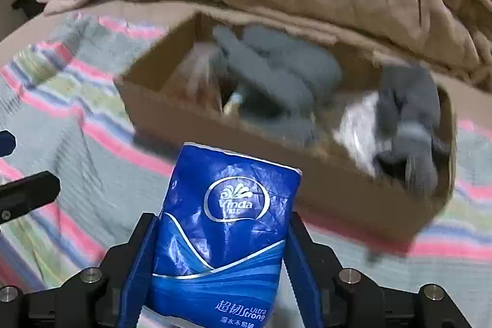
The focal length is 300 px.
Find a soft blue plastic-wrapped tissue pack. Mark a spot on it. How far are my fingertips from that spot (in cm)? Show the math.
Where the fingertips would meet: pixel (221, 222), depth: about 12.9 cm
Soft blue plastic-wrapped tissue pack: pixel (224, 240), depth: about 10.6 cm
Forward = object depth - fingertip depth = 10.6 - 12.9 = -2.3 cm
Right of the fingertips: about 0.1 cm
Down from the fingertips: about 0.0 cm
Straight-line distance = sqrt(forward^2 + right^2 + down^2) = sqrt((-2.3)^2 + 0.1^2 + 0.0^2) = 2.3 cm
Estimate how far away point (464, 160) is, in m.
0.223
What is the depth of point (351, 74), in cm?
23.7
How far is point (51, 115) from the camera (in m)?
0.314
